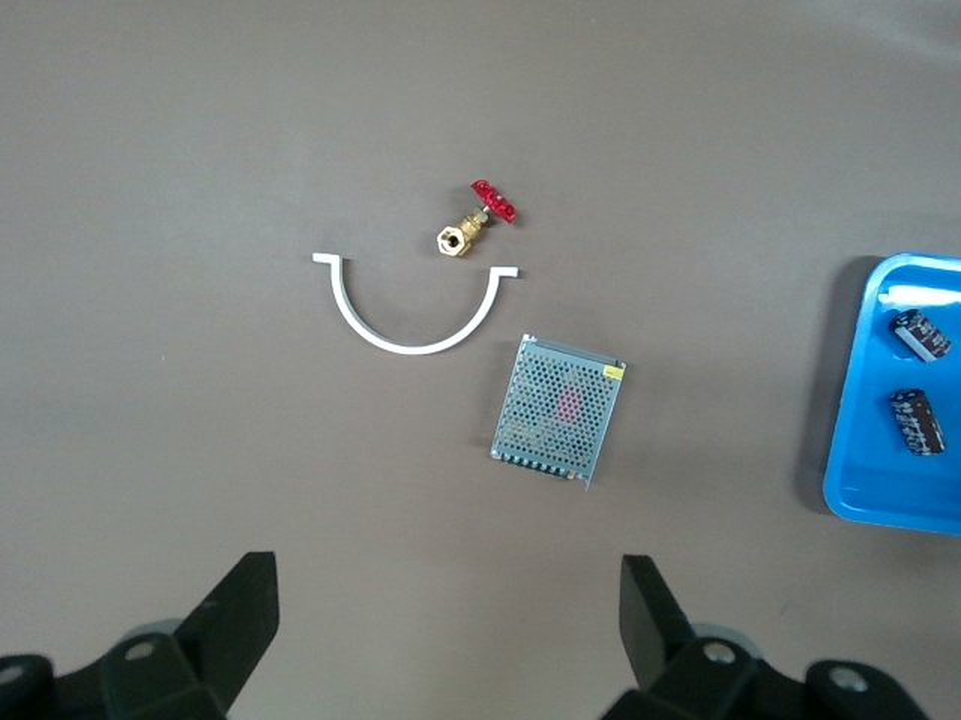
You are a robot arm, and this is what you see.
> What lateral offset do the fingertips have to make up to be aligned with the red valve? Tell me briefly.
Around 1.0 cm right.
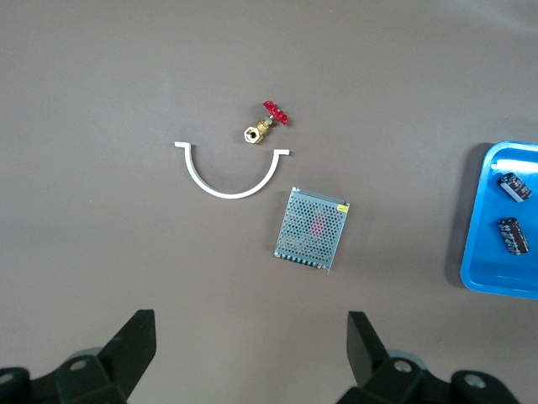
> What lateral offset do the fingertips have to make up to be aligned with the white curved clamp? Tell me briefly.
Around 2.3 cm right.
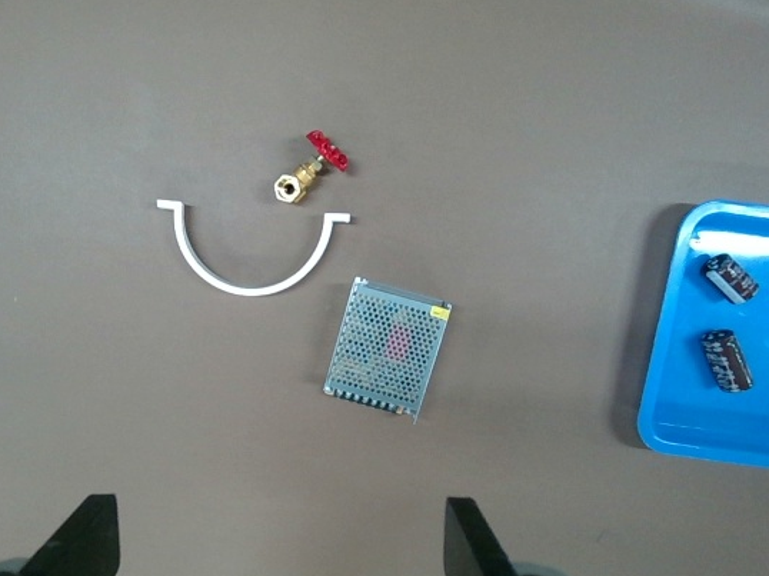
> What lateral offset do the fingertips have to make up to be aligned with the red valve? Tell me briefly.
Around 2.2 cm right.
